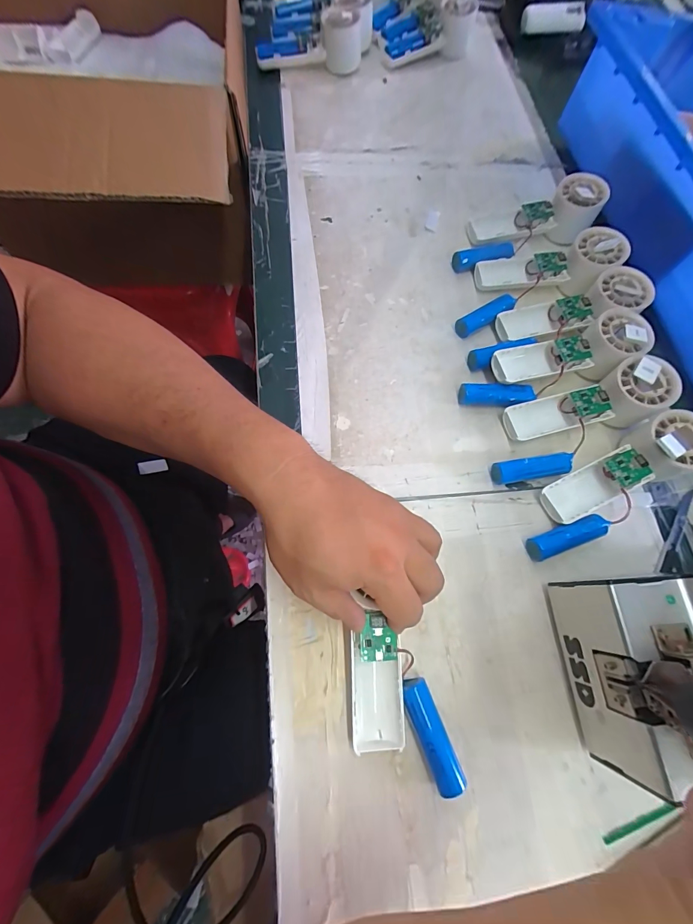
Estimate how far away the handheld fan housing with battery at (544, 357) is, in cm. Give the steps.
Opposite edges: (458, 399), (652, 328)
True span ≈ 21.1 cm
Apparent span = √((652 - 458)² + (399 - 328)²) = 207 px
Focal length ≈ 370 px
Distance from the camera = focal length · true span / apparent span = 370 · 21.1 / 207 = 37.7 cm
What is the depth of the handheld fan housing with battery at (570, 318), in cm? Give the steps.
Opposite edges: (467, 356), (653, 289)
True span ≈ 21.8 cm
Apparent span = √((653 - 467)² + (356 - 289)²) = 198 px
Distance from the camera = focal length · true span / apparent span = 370 · 21.8 / 198 = 40.7 cm
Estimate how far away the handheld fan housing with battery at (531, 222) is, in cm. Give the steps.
Opposite edges: (451, 265), (609, 189)
True span ≈ 21.0 cm
Apparent span = √((609 - 451)² + (265 - 189)²) = 175 px
Distance from the camera = focal length · true span / apparent span = 370 · 21.0 / 175 = 44.4 cm
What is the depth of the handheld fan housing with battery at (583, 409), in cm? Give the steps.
Opposite edges: (490, 467), (682, 389)
True span ≈ 21.0 cm
Apparent span = √((682 - 490)² + (467 - 389)²) = 207 px
Distance from the camera = focal length · true span / apparent span = 370 · 21.0 / 207 = 37.5 cm
